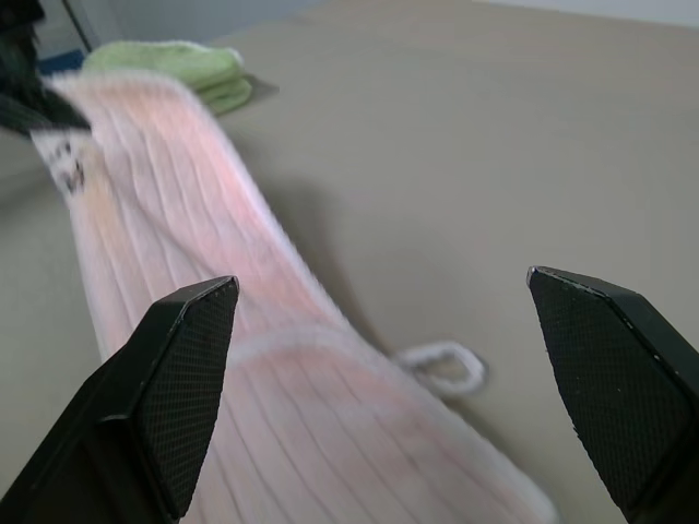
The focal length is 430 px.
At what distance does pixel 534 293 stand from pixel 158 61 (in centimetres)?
49.9

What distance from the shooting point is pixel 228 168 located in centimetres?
29.2

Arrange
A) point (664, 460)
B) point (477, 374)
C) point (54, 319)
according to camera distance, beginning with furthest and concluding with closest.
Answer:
point (54, 319) → point (477, 374) → point (664, 460)

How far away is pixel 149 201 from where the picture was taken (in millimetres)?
280

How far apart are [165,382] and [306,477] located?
127 mm

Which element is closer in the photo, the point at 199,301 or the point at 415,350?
the point at 199,301

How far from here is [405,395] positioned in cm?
18.6

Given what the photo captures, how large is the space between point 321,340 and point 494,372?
81 mm

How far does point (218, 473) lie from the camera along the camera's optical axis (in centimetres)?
18.0

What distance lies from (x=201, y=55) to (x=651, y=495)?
1.711 ft

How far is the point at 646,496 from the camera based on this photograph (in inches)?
2.52

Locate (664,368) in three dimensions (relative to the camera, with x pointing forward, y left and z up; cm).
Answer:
(6.2, -4.6, -1.6)

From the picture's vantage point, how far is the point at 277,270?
252 mm

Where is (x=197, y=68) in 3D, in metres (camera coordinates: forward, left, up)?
(0.442, 0.151, 0.196)

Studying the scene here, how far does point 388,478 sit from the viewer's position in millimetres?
165

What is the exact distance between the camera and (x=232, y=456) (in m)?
0.182

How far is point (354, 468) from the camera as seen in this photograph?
0.557 feet

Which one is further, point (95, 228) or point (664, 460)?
point (95, 228)

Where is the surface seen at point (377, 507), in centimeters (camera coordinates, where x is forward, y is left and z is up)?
(16.0, -1.2, -9.2)

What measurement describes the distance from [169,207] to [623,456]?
27.1cm

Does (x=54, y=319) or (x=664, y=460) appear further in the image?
(x=54, y=319)

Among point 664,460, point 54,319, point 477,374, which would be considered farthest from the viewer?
point 54,319

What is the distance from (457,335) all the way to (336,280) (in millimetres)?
77
